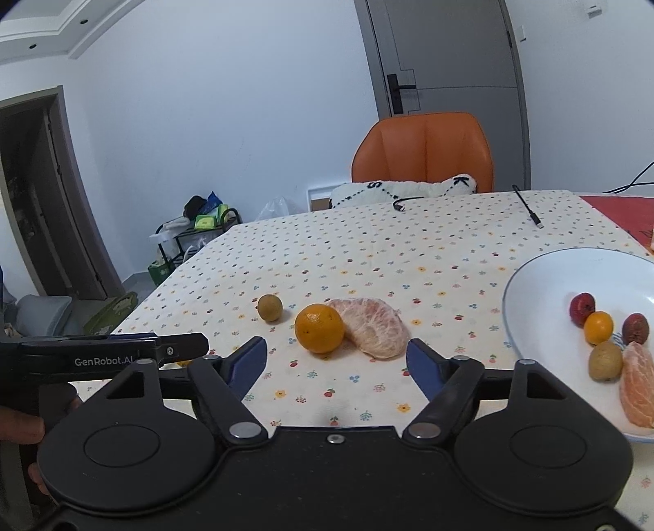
### Find the depth of the surface at x=283, y=130. (Unit: centimeters) A rough figure will do. Return JSON.
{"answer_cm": 169}

### Estimate the distance between the camera and the white plate at x=531, y=278. (Unit: centimeters) A rough figure will do. Return JSON.
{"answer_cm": 21}

### Does the surface at x=267, y=268 lie farther from the camera than the surface at x=519, y=323? Return JSON.
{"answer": true}

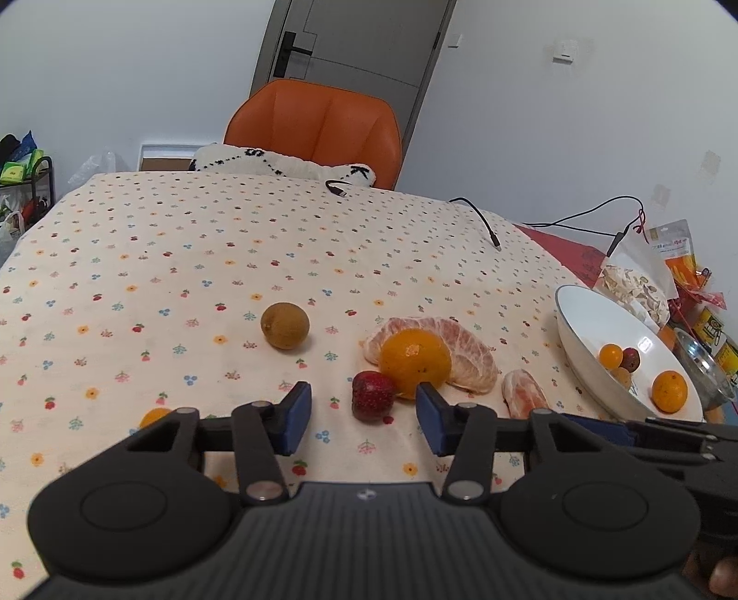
### Find the depth of the larger pomelo segment at x=466, y=353. (Unit: centimeters) A rough figure will do. Return JSON.
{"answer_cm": 22}

### Estimate the distance between the camera and the flower-print tablecloth at x=185, y=259. (Unit: centimeters) A rough figure will do. Return JSON.
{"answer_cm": 24}

### Does the surface at x=453, y=25 lie farther from the camera than the smaller pomelo chunk at x=524, y=393? Return JSON.
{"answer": true}

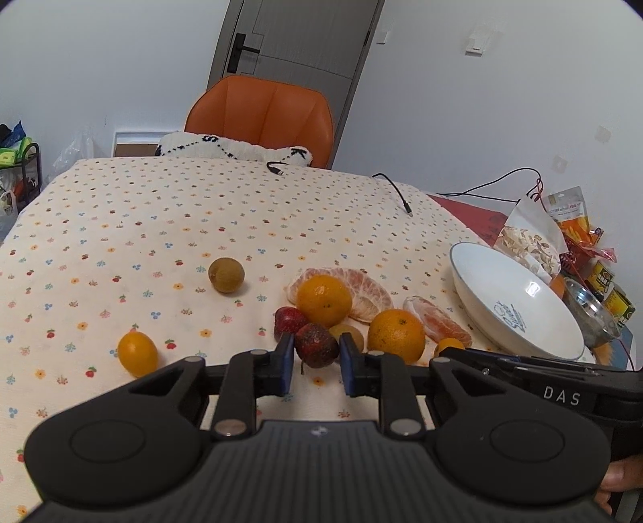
### Find the depth of the knitted cushion at x=225, y=149. (Unit: centimeters) A rough figure will do. Return JSON.
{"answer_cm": 80}

### Estimate the distance between the camera and the grey interior door at x=289, y=40. (Unit: centimeters) A rough figure will do. Return JSON.
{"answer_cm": 132}

### Does the surface at x=116, y=124 lie farther from the camera than the table at x=121, y=209? Return JSON.
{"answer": true}

